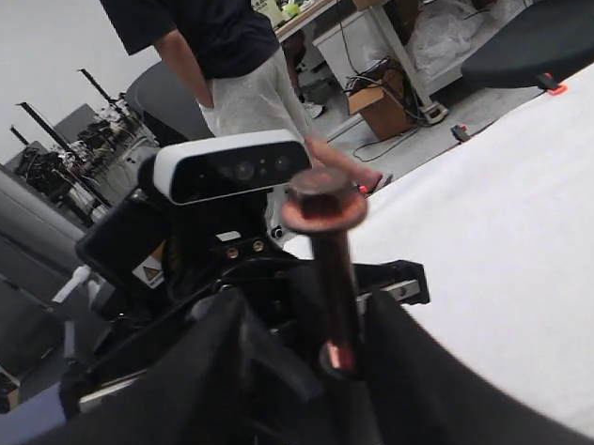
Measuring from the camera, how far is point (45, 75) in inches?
143.65

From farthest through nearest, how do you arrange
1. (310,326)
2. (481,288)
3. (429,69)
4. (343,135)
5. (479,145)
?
(343,135)
(429,69)
(479,145)
(481,288)
(310,326)

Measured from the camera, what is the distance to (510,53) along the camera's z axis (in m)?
1.346

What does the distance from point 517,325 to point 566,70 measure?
1.065 m

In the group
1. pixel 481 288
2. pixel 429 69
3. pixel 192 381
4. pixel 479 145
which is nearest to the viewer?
pixel 192 381

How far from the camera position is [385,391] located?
101mm

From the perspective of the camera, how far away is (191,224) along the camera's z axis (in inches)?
7.86

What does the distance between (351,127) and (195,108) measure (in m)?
0.988

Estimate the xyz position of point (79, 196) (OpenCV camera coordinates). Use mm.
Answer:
(-1113, -134, 2385)

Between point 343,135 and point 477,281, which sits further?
point 343,135

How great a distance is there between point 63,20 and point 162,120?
1825 millimetres

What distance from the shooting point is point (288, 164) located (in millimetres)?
189

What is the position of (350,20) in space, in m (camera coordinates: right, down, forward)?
(0.291, -1.110, 2.492)

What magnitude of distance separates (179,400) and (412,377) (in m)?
0.039

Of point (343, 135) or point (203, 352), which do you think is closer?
point (203, 352)

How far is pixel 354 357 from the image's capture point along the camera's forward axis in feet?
0.369

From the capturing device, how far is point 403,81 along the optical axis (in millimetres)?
2378

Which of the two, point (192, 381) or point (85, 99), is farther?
point (85, 99)

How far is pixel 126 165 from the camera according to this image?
11.719 ft

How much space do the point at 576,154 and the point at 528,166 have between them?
0.046 meters

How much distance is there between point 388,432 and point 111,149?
377.9 centimetres

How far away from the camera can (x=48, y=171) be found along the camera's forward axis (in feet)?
7.295

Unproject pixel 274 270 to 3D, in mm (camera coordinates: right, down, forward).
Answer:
(-9, 19, 179)
